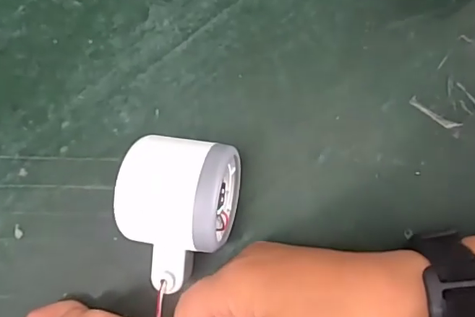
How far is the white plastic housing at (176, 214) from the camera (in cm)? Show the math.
Edges: (170, 136), (170, 294)
Real size ~ 8.5 cm
Size in pixels = 294 - 136 = 158 px
Focal length ~ 470 px
Depth = focal length * real size / size in pixels = 470 * 8.5 / 158 = 25.3 cm
